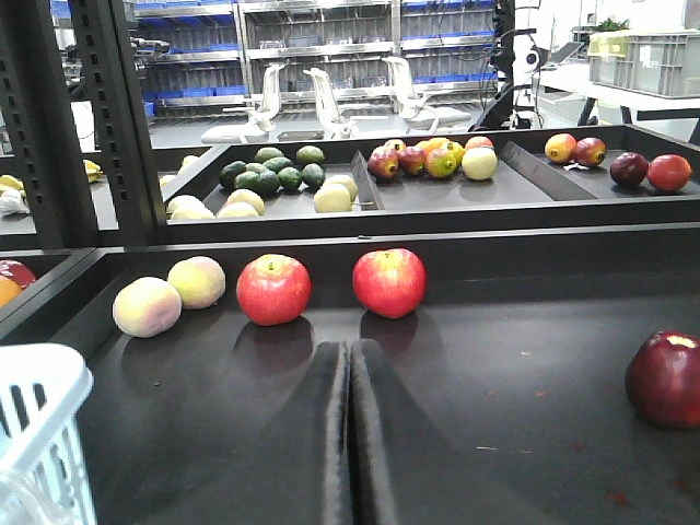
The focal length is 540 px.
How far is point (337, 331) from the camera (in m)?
0.705
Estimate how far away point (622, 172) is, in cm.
117.5
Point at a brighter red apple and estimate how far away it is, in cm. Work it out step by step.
Pixel: (662, 380)
Endpoints: (662, 331), (662, 426)
Size in pixels = 426 − 331 = 95 px
Physical size ≈ 8.3 cm
Depth = focal length × physical size / size in pixels = 540 × 8.3 / 95 = 47.2 cm
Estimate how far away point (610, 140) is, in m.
1.521
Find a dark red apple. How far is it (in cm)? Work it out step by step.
Pixel: (387, 276)
Endpoints: (352, 283), (426, 283)
Size in pixels = 426 − 352 = 74 px
Physical size ≈ 9.7 cm
Depth = focal length × physical size / size in pixels = 540 × 9.7 / 74 = 70.8 cm
